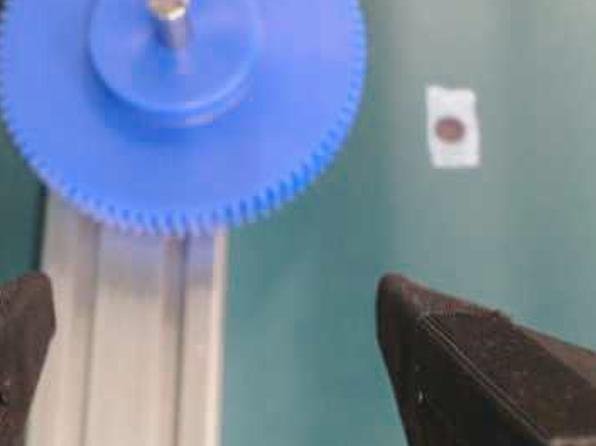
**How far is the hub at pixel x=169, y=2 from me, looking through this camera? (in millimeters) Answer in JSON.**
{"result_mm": 324}

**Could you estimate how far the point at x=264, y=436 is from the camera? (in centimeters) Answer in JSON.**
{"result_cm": 36}

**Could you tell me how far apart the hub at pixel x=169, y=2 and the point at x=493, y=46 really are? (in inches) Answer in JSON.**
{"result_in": 6}

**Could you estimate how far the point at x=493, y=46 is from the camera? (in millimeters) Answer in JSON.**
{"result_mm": 412}

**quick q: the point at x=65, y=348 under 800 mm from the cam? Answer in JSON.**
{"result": true}

